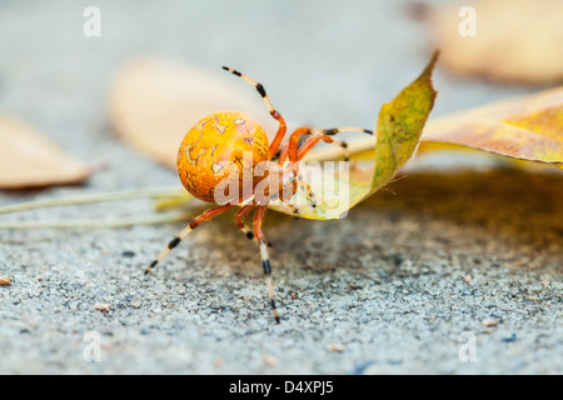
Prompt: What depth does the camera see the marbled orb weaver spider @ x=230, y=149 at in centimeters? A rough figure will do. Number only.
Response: 11

